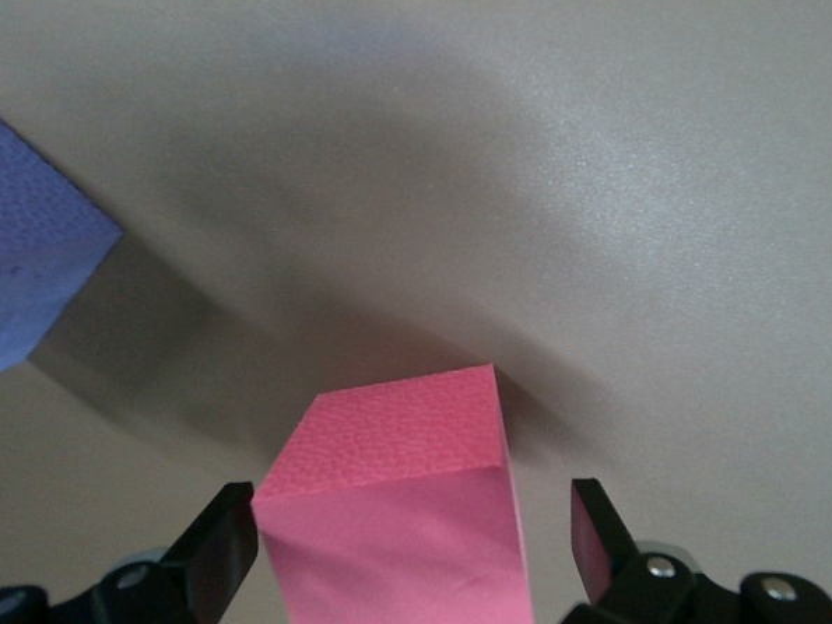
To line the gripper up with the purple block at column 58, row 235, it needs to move 0.096 m left.
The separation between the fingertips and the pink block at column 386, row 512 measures 0.044 m.
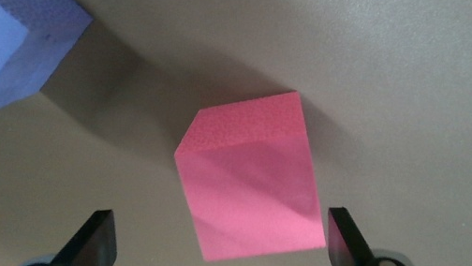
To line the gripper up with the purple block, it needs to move 0.088 m left.
